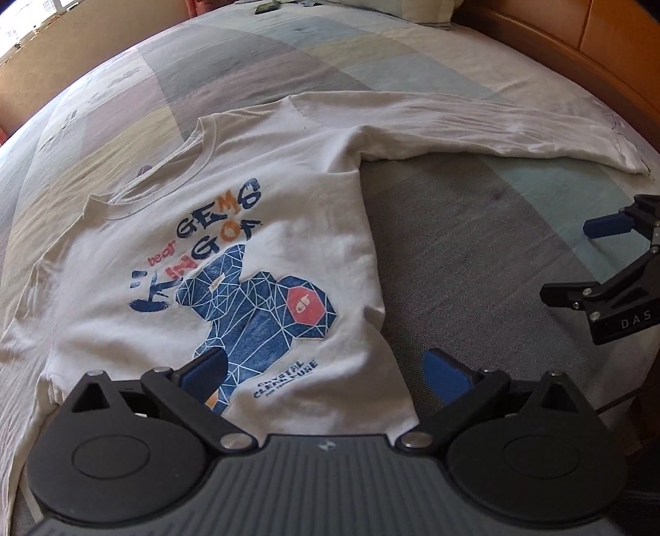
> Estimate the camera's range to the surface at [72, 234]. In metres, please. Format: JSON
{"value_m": 0.266}
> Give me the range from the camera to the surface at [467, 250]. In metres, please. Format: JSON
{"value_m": 0.221}
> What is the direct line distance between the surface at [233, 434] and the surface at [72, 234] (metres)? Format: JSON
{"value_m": 0.355}
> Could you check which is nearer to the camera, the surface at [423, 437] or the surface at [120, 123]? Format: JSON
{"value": "surface at [423, 437]"}
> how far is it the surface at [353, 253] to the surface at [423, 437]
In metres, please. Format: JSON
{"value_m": 0.153}
